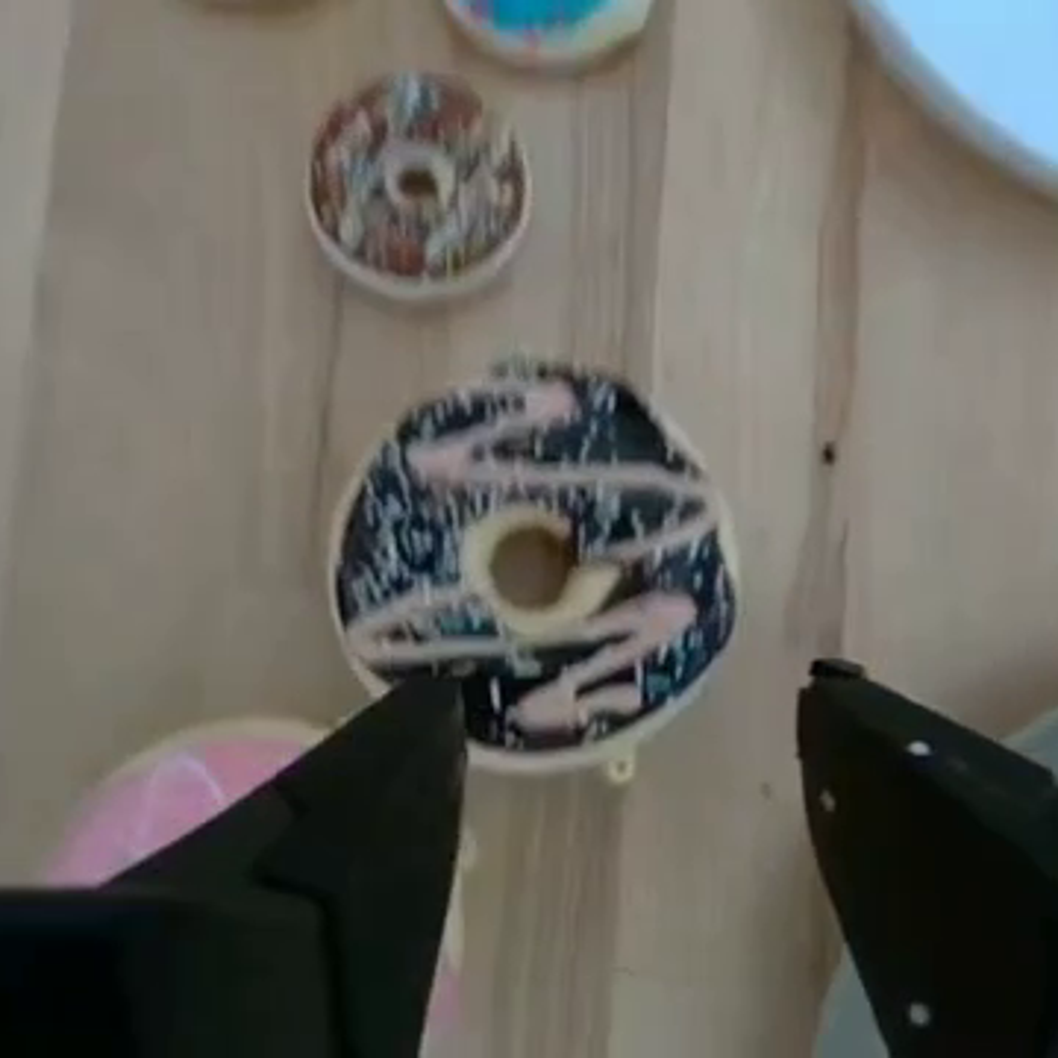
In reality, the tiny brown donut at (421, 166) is 1.8 in wide.
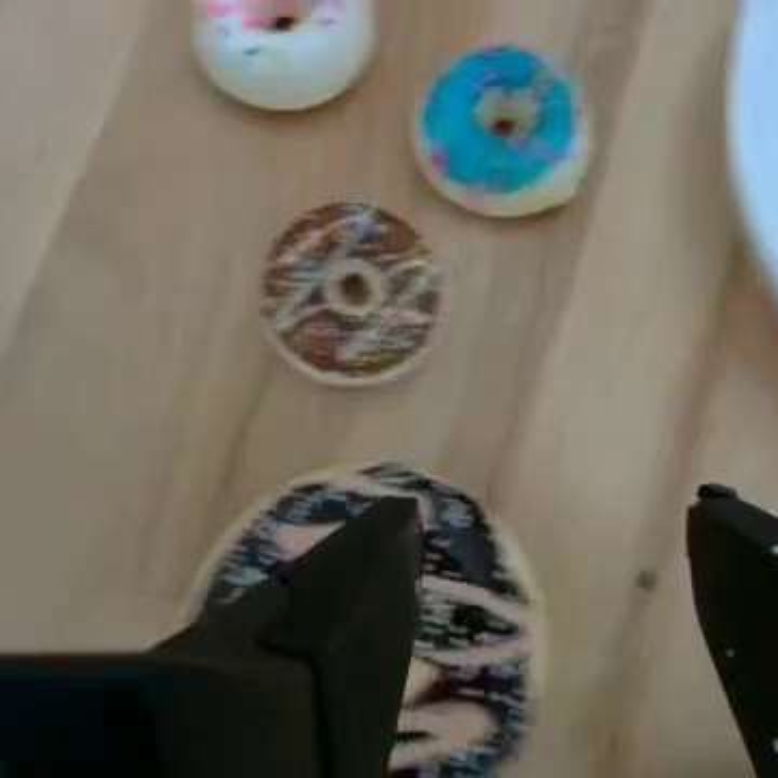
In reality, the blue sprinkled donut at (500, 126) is 1.8 in wide.
